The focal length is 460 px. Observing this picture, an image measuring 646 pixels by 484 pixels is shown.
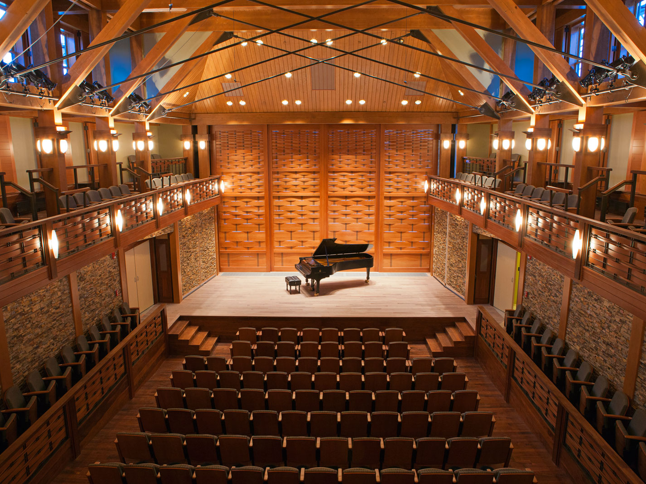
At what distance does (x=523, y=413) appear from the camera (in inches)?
366

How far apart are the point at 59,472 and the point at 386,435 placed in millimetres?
5455

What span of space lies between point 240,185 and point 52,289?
9215 millimetres

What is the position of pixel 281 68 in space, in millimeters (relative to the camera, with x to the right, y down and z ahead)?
(-1308, -5497, 14567)

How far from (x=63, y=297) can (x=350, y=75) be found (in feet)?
35.0

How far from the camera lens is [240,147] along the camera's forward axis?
56.1 ft

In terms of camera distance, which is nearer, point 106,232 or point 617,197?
point 106,232

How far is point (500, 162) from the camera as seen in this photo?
12651 millimetres

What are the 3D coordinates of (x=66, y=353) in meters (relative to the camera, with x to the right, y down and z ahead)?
(-4.93, 2.15, 8.84)

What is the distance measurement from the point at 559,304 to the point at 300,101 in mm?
10629

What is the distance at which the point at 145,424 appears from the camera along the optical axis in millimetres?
7857

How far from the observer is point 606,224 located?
6.81 m

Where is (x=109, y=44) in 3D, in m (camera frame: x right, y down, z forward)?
(-3.87, -3.59, 8.33)

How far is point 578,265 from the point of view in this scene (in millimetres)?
7551

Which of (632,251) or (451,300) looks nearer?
(632,251)

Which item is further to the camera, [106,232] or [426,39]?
[426,39]

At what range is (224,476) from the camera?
6.16 m

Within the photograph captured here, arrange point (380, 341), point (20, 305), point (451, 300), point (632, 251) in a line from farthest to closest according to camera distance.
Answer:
point (451, 300) > point (380, 341) > point (20, 305) > point (632, 251)

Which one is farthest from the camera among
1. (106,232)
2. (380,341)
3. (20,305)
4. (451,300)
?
(451,300)

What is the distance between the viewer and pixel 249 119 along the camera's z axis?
16.7 metres

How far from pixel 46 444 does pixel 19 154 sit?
844cm

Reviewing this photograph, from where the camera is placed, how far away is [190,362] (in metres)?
10.1

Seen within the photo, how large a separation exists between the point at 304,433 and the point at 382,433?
131 cm
